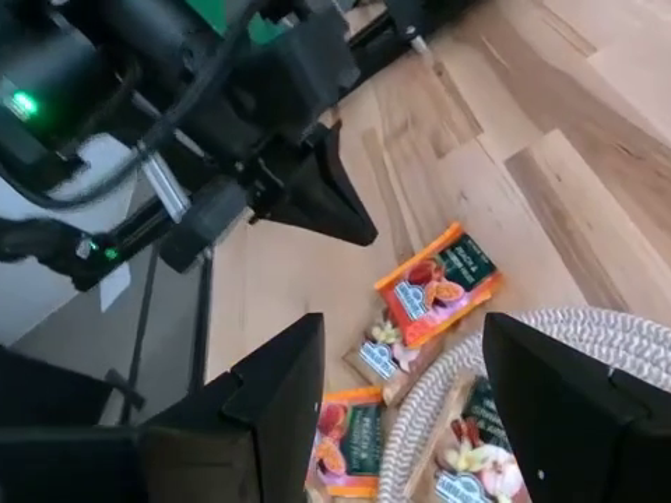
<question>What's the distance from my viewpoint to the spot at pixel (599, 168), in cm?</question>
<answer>27.4</answer>
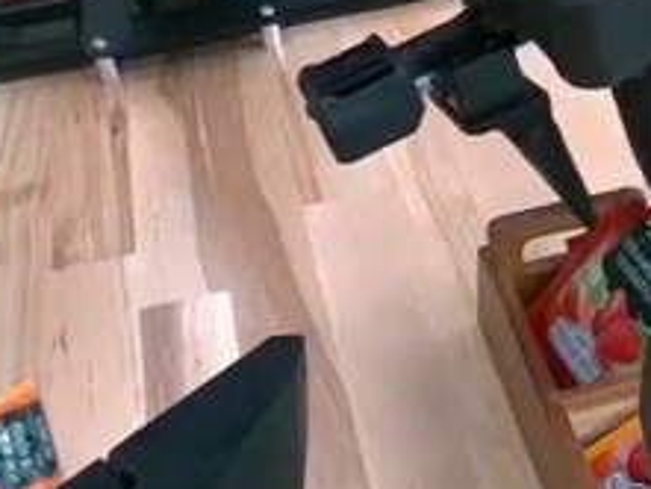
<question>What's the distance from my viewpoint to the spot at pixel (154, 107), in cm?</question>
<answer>58.6</answer>
